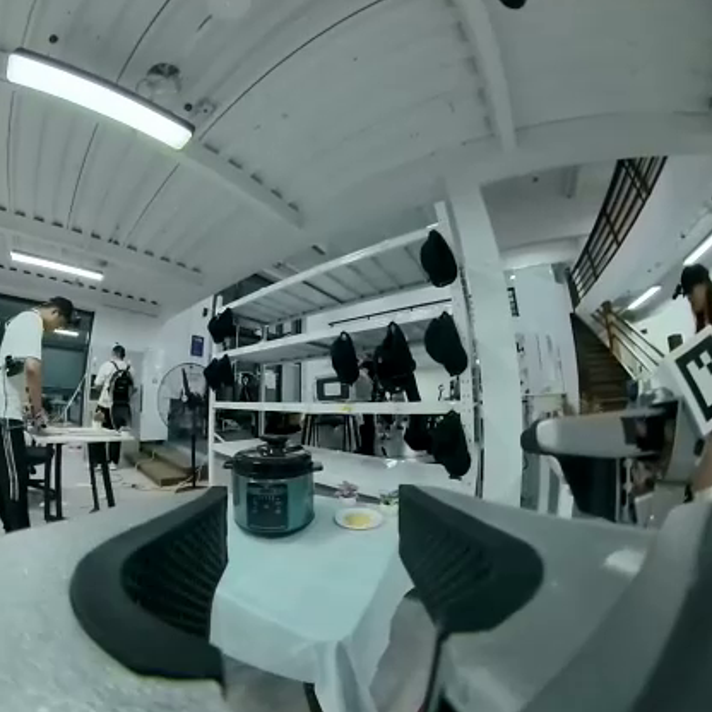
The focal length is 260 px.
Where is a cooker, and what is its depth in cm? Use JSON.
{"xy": [274, 493], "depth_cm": 63.9}
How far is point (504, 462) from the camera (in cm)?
119.0
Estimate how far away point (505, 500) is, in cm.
114.3
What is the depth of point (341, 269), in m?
1.593
